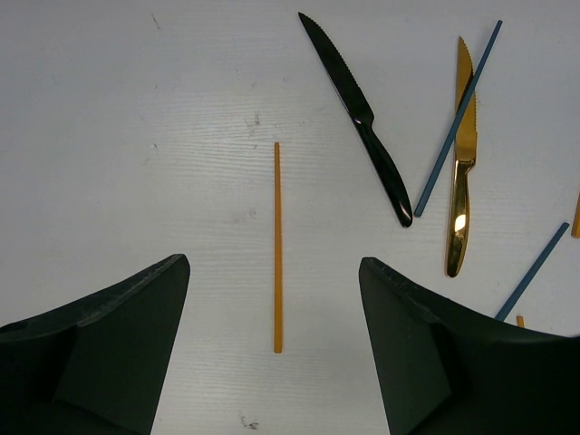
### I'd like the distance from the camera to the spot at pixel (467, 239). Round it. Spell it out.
thirty-two centimetres

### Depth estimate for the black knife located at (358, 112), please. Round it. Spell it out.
thirty-two centimetres

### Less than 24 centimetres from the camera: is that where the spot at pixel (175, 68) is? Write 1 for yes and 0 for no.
0

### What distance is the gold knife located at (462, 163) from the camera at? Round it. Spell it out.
thirty-two centimetres

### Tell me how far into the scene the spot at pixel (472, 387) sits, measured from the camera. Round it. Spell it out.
six centimetres

